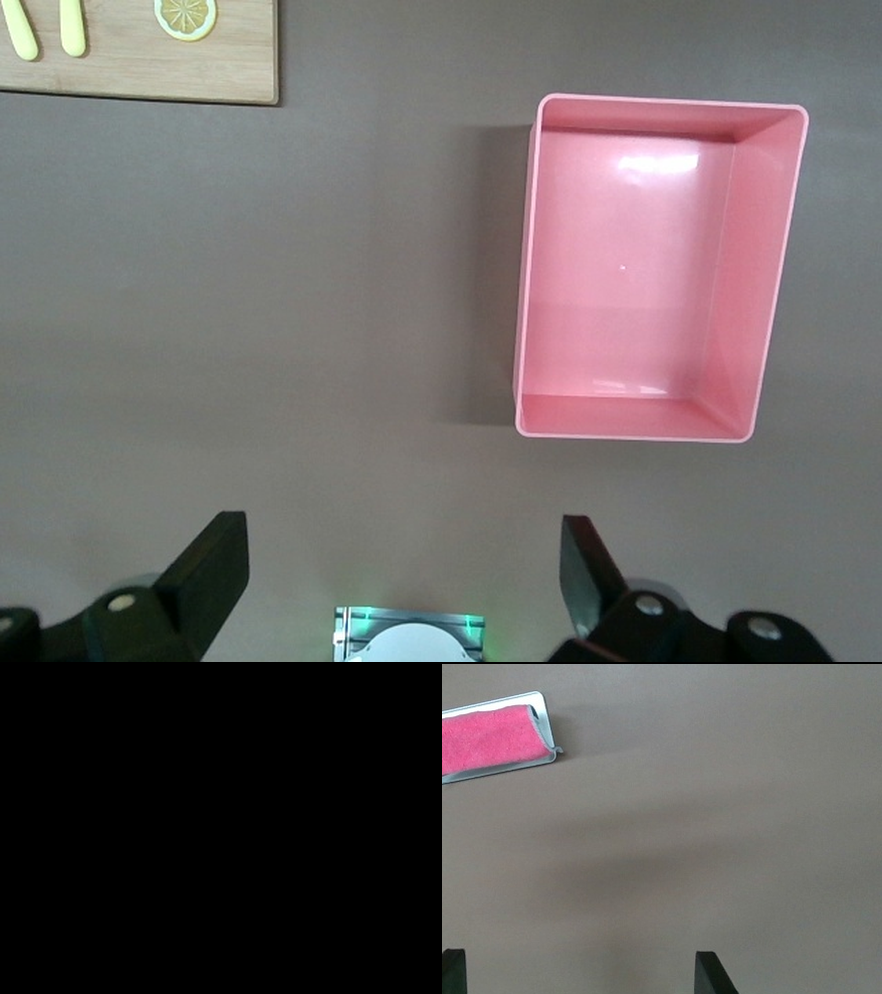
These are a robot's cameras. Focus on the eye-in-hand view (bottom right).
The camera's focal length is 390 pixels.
How far do I need to slide sideways to line up with the cloth at x=442, y=745 in centimetres? Use a full sentence.
The lateral offset of the cloth at x=442, y=745 from the gripper fingertips is 19.0 centimetres to the left.

Question for the scene: gripper goes 20 centimetres ahead in its facing direction — is the cloth at x=442, y=745 still beyond it? Reply YES or NO.
YES

Am I supposed to move up or down in my camera frame to point at the cloth at x=442, y=745? Use a full sentence.
In the gripper's camera frame, the direction toward the cloth at x=442, y=745 is up.

